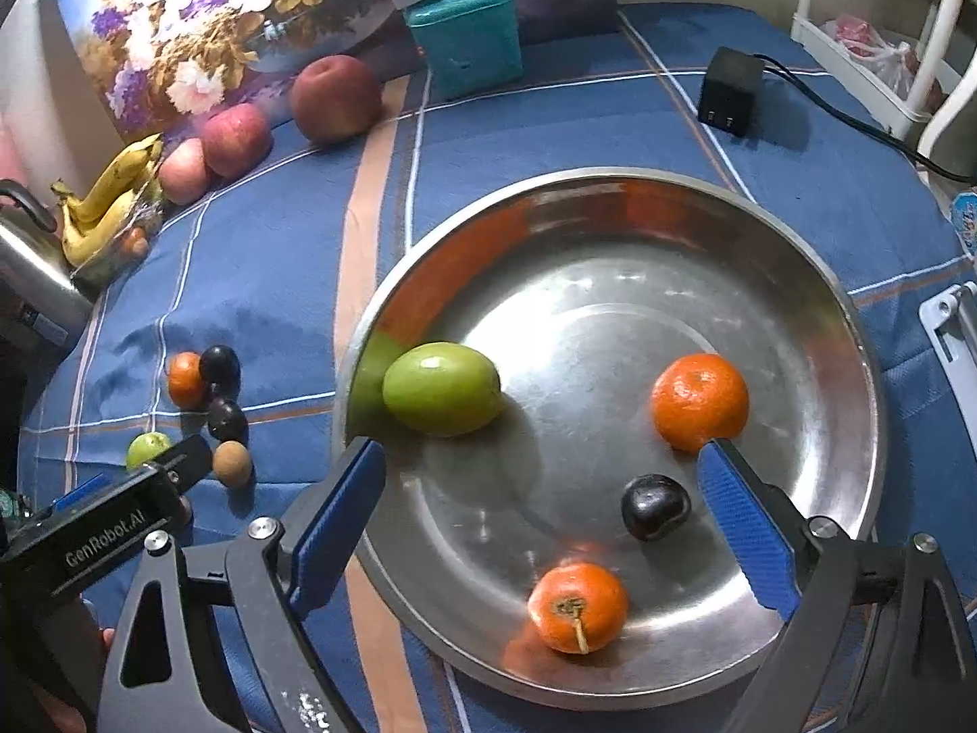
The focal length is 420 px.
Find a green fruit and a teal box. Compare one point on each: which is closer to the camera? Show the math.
Green fruit: pixel (440, 389), depth ≈ 15.9 cm
Teal box: pixel (463, 30), depth ≈ 24.6 cm
Depths: 15.9 < 24.6
Answer: green fruit
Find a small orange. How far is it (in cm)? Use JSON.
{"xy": [700, 398], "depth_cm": 14.3}
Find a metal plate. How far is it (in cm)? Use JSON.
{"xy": [583, 280], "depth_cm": 21.0}
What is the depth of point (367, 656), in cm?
13.9
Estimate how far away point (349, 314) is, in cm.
21.6
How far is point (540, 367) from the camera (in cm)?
19.3
